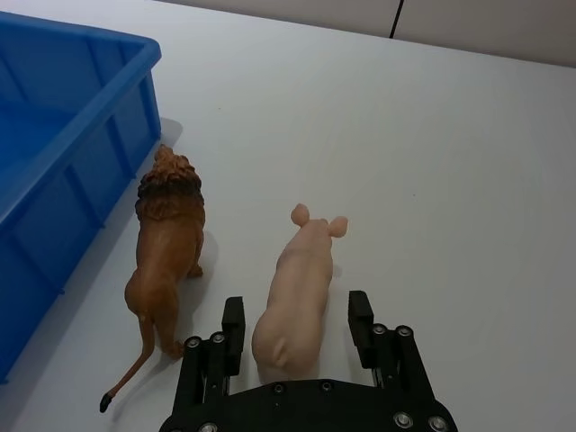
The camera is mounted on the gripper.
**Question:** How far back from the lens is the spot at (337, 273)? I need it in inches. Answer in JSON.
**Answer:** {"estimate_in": 8.9}

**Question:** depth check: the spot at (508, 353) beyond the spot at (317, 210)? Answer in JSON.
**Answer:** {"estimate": false}

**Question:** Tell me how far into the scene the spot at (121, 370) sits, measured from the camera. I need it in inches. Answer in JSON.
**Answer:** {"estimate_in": 6.9}

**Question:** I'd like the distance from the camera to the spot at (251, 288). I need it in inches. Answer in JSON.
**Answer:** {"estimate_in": 8.4}

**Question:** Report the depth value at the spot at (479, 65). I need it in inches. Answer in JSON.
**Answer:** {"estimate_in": 17.2}

